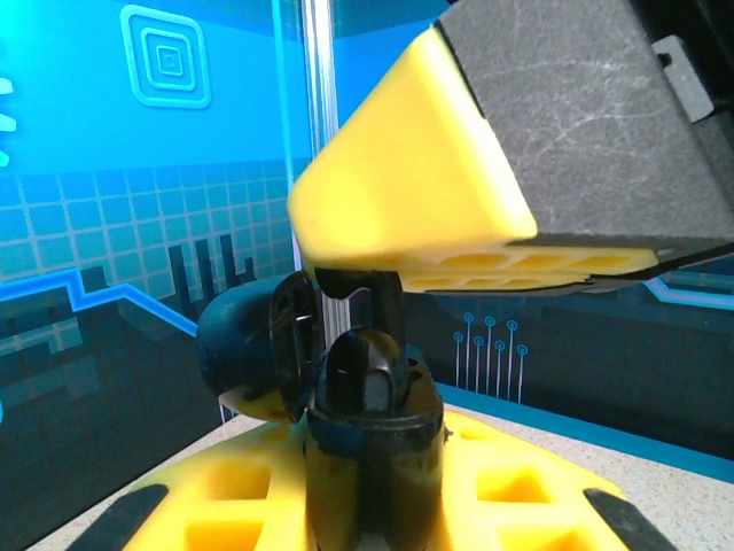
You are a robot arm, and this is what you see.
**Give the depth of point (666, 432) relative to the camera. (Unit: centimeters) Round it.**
roughly 62 centimeters

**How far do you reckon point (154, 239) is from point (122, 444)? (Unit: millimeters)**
roughly 271 millimeters

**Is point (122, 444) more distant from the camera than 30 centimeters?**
yes

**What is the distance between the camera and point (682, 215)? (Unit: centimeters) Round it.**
roughly 6 centimeters

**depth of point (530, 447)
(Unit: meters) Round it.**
roughly 0.07 meters

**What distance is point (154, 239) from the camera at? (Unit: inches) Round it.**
roughly 23 inches

